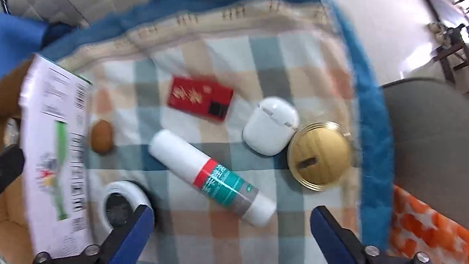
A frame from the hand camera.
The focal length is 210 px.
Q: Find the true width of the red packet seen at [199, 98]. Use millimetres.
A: 38 millimetres
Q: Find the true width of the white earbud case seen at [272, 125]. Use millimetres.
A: 41 millimetres
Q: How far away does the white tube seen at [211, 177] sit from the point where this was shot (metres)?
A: 0.186 metres
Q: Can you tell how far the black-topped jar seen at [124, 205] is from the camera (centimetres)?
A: 19.2 centimetres
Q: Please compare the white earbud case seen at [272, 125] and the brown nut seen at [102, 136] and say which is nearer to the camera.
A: The white earbud case
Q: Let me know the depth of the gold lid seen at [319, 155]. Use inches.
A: 6.7 inches
